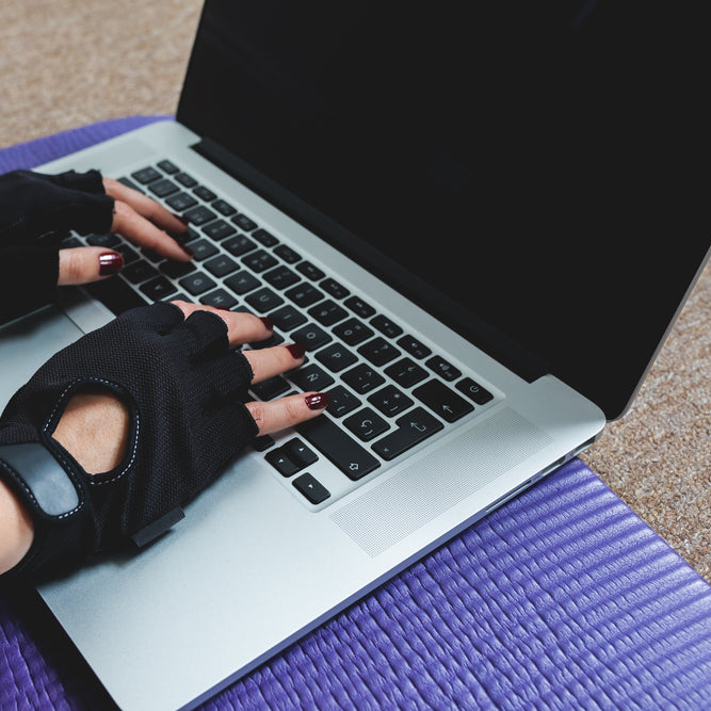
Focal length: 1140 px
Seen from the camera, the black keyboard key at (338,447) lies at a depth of 52.6 cm.
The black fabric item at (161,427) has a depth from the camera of 49.7 cm.
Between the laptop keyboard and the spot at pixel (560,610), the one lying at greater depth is the laptop keyboard.
